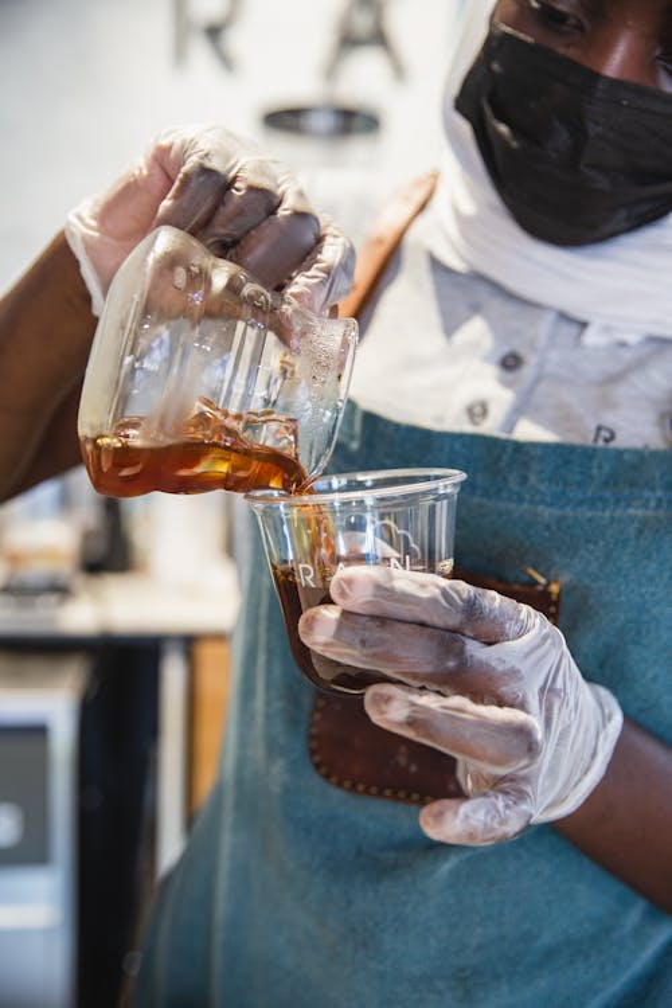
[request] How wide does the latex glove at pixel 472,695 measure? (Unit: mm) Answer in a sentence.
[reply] The latex glove at pixel 472,695 is approximately 99 millimeters in width.
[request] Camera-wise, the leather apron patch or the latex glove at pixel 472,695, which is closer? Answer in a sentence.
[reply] Of the leather apron patch and the latex glove at pixel 472,695, the one in front from the camera's view is the latex glove.
